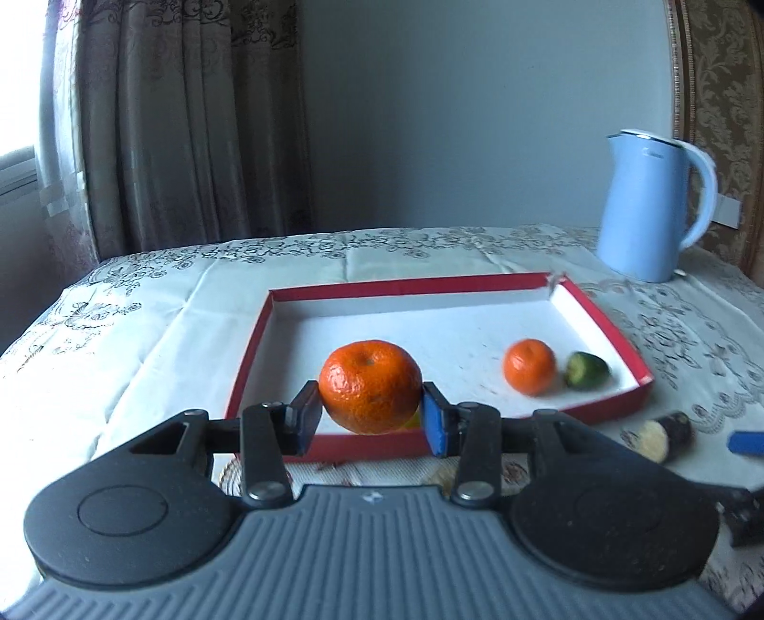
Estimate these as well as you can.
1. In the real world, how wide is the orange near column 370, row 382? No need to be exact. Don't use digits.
four centimetres
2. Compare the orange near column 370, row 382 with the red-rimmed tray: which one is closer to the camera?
the orange
